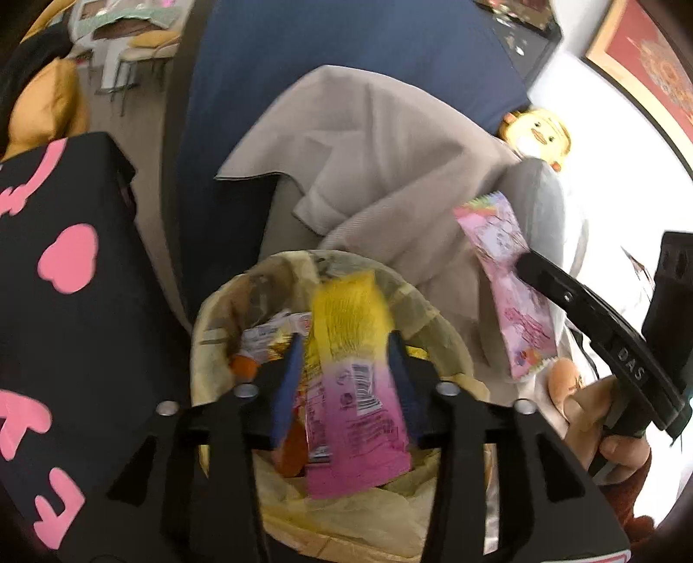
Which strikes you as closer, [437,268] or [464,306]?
[437,268]

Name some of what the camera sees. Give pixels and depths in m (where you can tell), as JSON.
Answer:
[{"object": "bin", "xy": [437, 333], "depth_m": 0.243}, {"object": "pink wrapper", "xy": [506, 294], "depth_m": 0.137}, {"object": "black worktop", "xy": [78, 329]}]

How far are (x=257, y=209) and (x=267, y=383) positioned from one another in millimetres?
420

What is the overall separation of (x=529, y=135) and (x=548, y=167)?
0.622 metres

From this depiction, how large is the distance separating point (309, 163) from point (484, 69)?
0.525 metres

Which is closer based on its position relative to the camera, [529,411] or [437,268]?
[529,411]

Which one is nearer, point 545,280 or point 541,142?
point 545,280

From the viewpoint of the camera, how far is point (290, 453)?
0.451 feet

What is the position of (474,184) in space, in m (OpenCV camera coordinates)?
(0.122, -0.086, 0.217)

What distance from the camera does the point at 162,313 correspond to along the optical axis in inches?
6.28

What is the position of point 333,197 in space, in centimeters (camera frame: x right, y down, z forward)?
(-1.1, -8.2, 26.6)

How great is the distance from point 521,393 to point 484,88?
2.270 ft

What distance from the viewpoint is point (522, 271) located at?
130 mm

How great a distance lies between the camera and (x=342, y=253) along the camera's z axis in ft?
0.805

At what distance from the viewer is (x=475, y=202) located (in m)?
0.146

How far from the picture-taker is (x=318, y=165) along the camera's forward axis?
311 mm

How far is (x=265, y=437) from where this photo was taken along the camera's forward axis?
0.063 metres

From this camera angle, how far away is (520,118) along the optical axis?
0.621 meters
